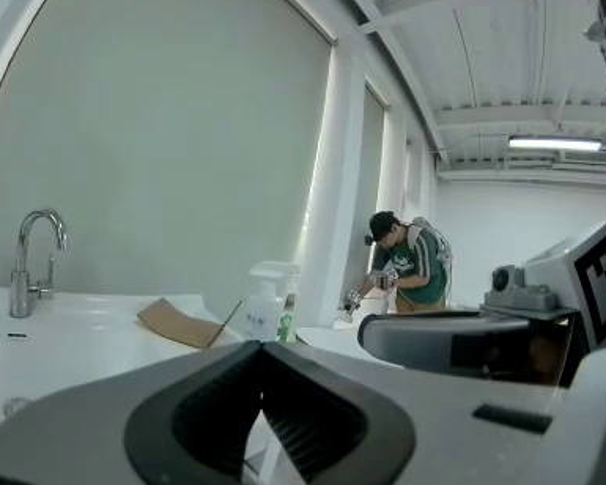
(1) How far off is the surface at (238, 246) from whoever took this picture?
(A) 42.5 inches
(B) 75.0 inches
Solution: A
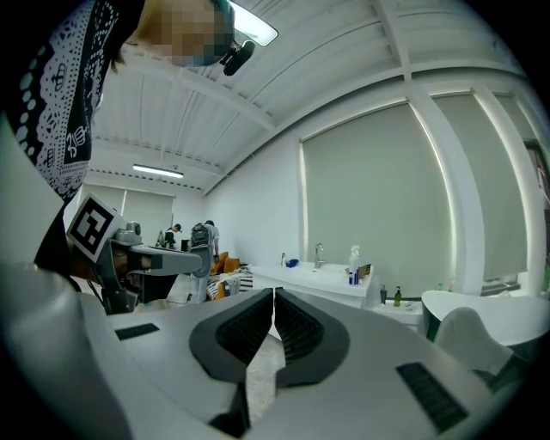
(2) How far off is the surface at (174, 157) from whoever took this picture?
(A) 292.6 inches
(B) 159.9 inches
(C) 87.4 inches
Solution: C
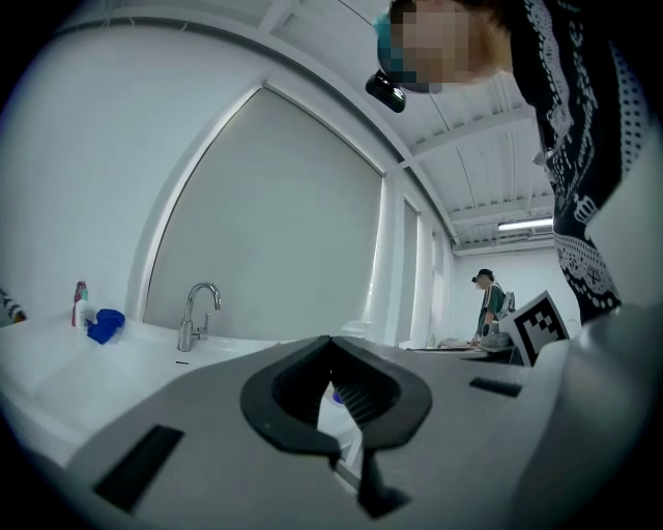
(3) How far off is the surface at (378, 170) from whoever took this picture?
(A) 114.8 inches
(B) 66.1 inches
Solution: B
